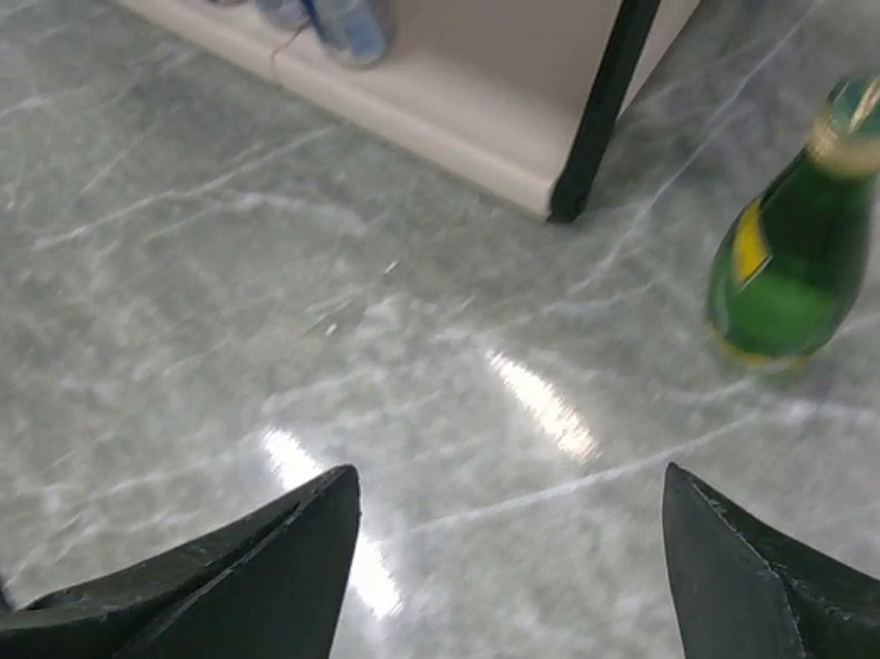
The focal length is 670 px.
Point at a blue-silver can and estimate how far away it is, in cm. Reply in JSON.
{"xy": [354, 29], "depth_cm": 41.3}
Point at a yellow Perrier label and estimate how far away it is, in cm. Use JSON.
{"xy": [751, 257], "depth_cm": 27.8}
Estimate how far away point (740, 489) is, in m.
0.359
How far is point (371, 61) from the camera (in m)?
0.438
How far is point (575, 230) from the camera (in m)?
0.415
